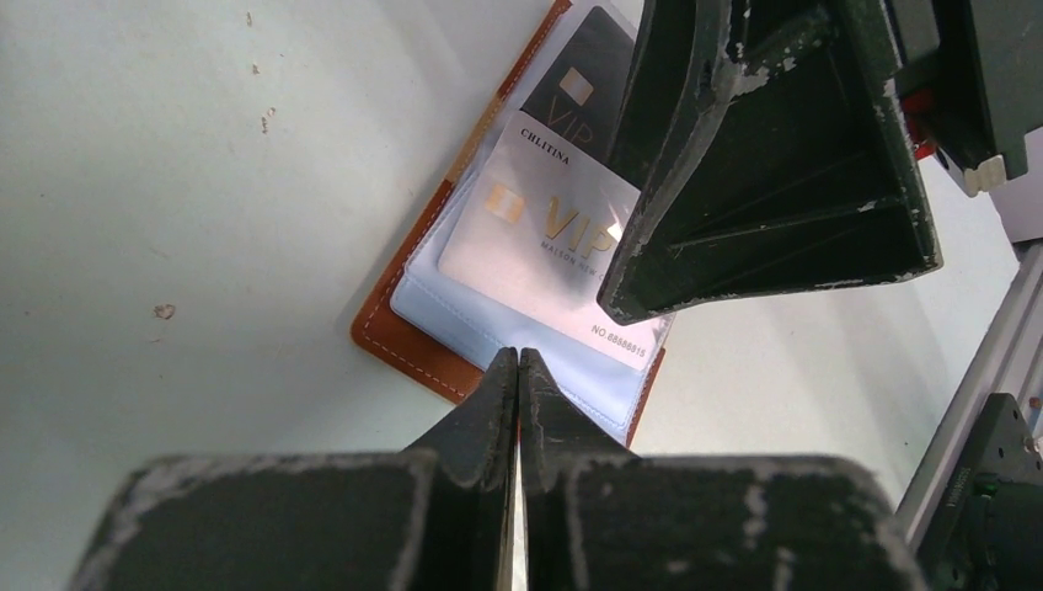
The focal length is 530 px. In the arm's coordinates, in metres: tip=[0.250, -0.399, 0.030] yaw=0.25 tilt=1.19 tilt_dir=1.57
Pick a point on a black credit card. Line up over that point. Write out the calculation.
Black credit card: at (573, 104)
Going straight down, the gripper lands at: (482, 367)
Offset right in the picture: about 0.023 m
Offset up in the picture: about 0.091 m
Picture right, in the arm's axes = (cos(yaw), sin(yaw)) = (cos(0.25), sin(0.25)) = (0.969, 0.247)
Picture up, in the arm's axes = (-sin(yaw), cos(yaw)) = (-0.247, 0.969)
Move = offset right * picture right + offset up * picture up = 0.023 * (0.969, 0.247) + 0.091 * (-0.247, 0.969) = (0.000, 0.094) m
New position = tip + move = (0.250, -0.399) + (0.000, 0.094) = (0.250, -0.305) m
Distance to move = sqrt(0.000^2 + 0.094^2) = 0.094 m
Lined up to begin with (within 0.02 m)? 0.094 >= 0.02, so no
